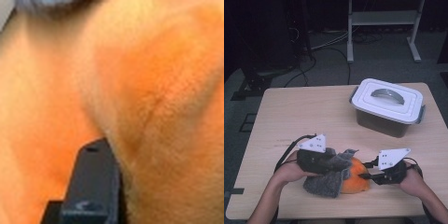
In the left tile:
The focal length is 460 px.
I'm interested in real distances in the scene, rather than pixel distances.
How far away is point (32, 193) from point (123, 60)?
0.04m

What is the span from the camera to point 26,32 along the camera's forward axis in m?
0.11

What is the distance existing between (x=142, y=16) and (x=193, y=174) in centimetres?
3.0

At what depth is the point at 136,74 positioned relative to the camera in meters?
0.08

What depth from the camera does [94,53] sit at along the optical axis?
0.09m

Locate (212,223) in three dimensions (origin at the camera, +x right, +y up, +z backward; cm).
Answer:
(1.9, -2.1, -8.6)

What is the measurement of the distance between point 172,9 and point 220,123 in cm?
2.2

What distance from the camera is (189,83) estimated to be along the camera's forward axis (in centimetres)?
8.0

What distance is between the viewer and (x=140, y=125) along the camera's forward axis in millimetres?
83

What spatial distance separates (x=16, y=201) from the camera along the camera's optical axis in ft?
0.37

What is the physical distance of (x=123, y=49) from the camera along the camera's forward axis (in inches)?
3.32

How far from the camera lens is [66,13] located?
3.81 inches

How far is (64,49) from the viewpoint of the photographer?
9.7cm

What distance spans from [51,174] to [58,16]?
0.111ft

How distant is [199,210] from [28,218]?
0.04 metres

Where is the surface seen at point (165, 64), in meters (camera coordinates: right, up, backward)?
(0.009, 0.008, -0.081)

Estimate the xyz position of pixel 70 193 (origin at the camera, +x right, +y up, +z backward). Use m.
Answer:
(-0.007, -0.013, -0.075)
